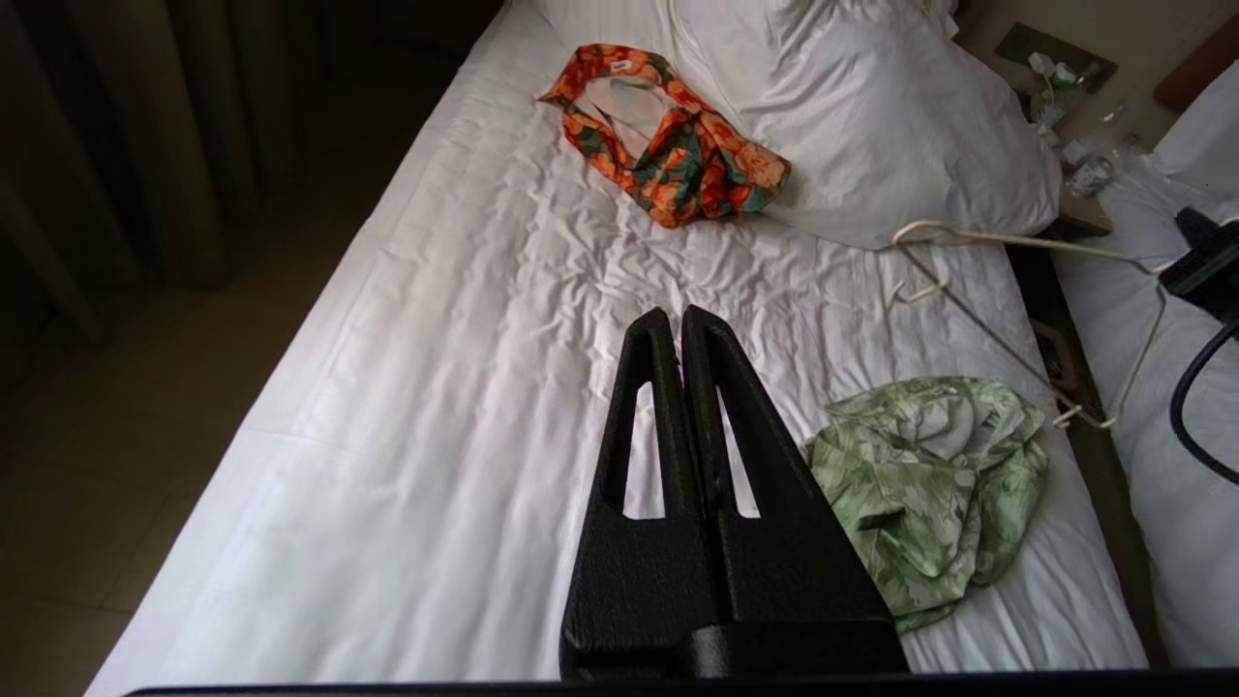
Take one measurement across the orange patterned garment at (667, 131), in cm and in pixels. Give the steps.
True size ≈ 19.6 cm
Edges: (622, 186), (696, 97)
Size in pixels = √((696 - 622)² + (186 - 97)²) = 116 px
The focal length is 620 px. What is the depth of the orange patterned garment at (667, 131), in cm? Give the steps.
Distance from the camera = focal length × true size / size in pixels = 620 × 19.6 / 116 = 104.8 cm
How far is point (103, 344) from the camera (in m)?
1.12
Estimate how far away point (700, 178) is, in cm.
101.6
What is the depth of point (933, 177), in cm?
108.6
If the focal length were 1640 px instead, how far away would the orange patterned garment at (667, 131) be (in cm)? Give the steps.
Distance from the camera = focal length × true size / size in pixels = 1640 × 19.6 / 116 = 277.1 cm
